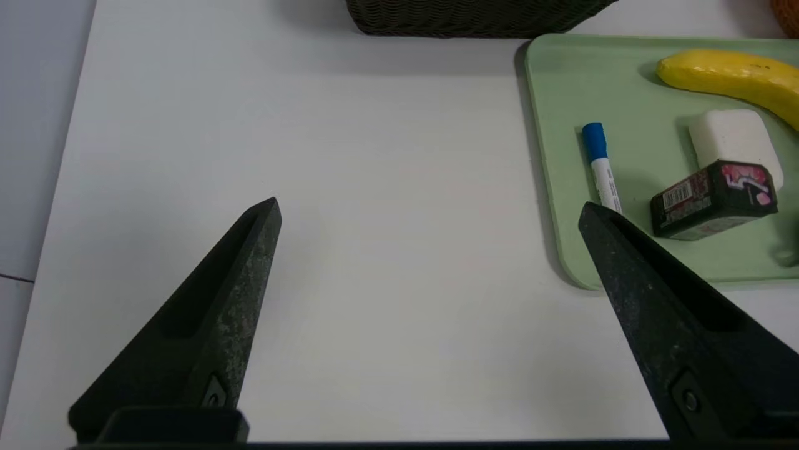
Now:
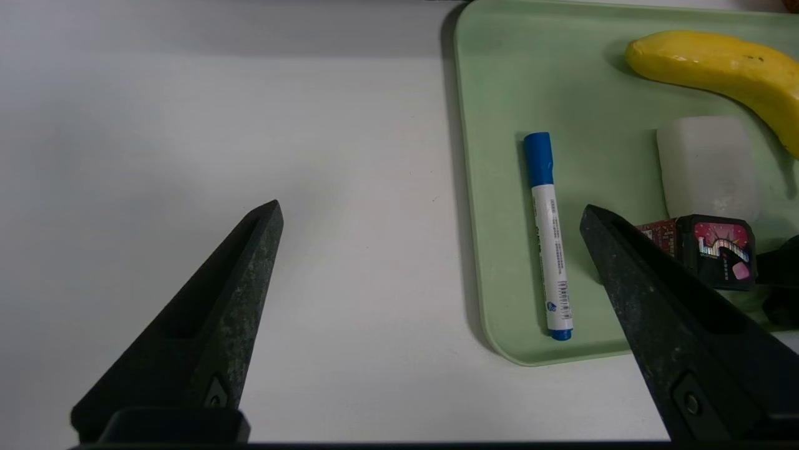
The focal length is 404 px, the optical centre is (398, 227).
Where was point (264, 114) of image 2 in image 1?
[394, 112]
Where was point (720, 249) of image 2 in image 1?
[744, 183]
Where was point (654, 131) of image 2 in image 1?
[687, 127]
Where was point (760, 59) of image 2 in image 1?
[767, 67]
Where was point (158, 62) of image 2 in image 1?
[324, 80]
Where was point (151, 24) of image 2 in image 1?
[319, 57]
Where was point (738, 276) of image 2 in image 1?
[761, 202]
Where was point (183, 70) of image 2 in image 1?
[339, 85]
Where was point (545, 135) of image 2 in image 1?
[598, 124]
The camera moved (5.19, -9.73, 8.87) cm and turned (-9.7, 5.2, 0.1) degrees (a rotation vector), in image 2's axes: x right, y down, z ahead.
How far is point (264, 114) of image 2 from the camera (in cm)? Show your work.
Match in image 1: (394, 112)
Lens distortion: small
With the camera's turn undone = (394, 112) rotated by (9.7, -5.2, -0.1) degrees = (355, 33)
Parallax in x = 355 - 264 = 91 px
Pixels from centre = 355 - 398 = -43 px
Depth = (focal length × move right - pixels from centre × move ahead) / parallax = (404 × 5.19 - (-43) × 8.87) / 91 = (2096.76 - (-381.41)) / 91 = 2478.17 / 91 = 27.2 cm
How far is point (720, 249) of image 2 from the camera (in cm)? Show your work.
Match in image 1: (744, 183)
Lens distortion: small
With the camera's turn undone = (744, 183) rotated by (9.7, -5.2, -0.1) degrees = (694, 117)
Parallax in y = 117 - 249 = -132 px
Pixels from centre = 117 - 227 = -110 px
Depth = (focal length × move down - pixels from centre × move ahead) / parallax = (404 × (-9.73) - (-110) × 8.87) / (-132) = (-3930.92 - (-975.7)) / (-132) = -2955.22 / (-132) = 22.4 cm
